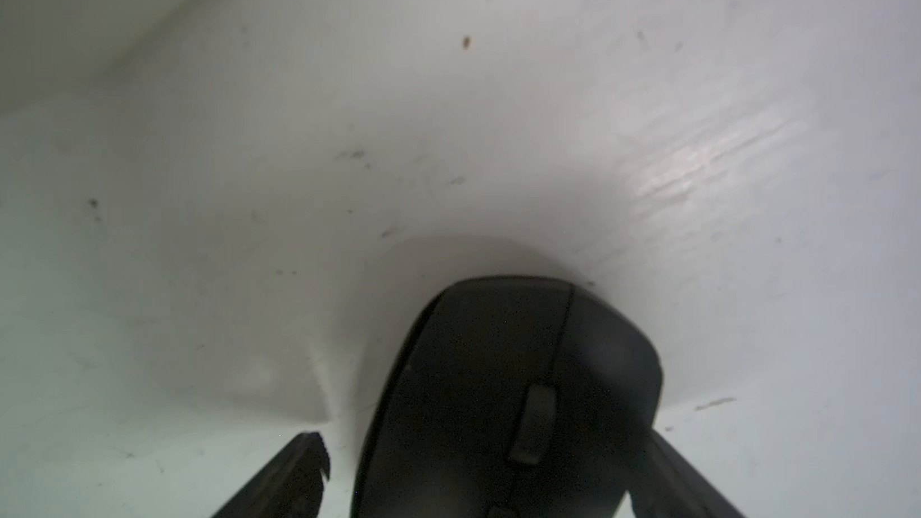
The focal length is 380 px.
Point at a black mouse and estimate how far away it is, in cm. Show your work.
Position in the image: (491, 486)
Edges: (381, 398), (624, 491)
Size in the image = √((624 − 381)² + (491 − 398)²) = 260 px
True size ≈ 5.8 cm
Distance from the camera = focal length × true size ÷ size in the image = 380 × 5.8 ÷ 260 = 8.5 cm
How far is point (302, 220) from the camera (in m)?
0.08
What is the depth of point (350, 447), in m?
0.11
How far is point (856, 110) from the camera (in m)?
0.07
